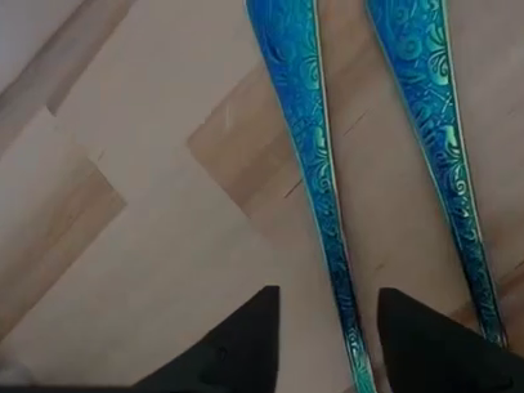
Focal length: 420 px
[request] To swap the iridescent blue utensil at 420,84 and the teal-handled iridescent spoon at 295,27, which way should someone at the camera slide the iridescent blue utensil at 420,84, left or right?
[reply] Left
[request] Which way in the image should the iridescent blue utensil at 420,84 be dragged so it ends up nearer the teal-handled iridescent spoon at 295,27, right or left?
[reply] Left
